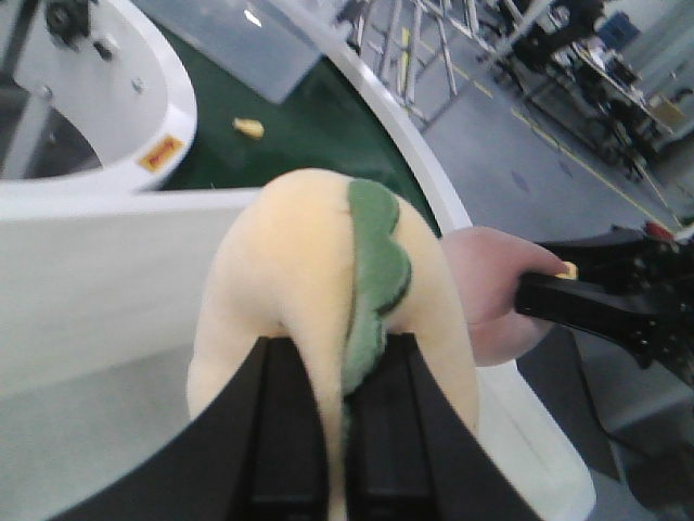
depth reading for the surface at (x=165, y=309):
43 centimetres
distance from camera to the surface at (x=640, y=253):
29 centimetres
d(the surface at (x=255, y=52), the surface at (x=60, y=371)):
63 centimetres
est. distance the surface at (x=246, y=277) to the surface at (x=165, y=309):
34 centimetres
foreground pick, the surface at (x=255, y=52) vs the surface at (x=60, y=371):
The surface at (x=60, y=371)
